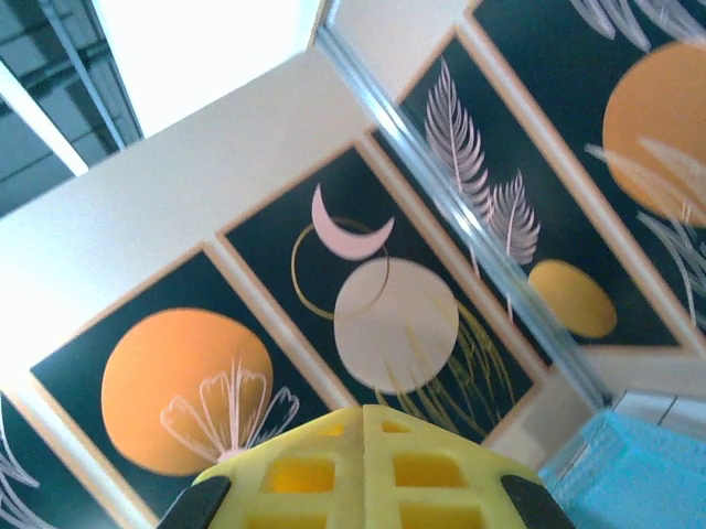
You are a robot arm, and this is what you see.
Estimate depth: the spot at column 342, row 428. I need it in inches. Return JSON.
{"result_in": 3.1}
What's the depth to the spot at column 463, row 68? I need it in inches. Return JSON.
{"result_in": 26.6}
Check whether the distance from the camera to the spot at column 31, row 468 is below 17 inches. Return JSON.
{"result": false}
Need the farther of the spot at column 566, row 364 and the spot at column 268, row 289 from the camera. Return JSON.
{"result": "spot at column 566, row 364"}
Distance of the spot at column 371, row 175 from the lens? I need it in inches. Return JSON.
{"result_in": 33.6}
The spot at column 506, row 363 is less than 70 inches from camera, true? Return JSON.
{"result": true}
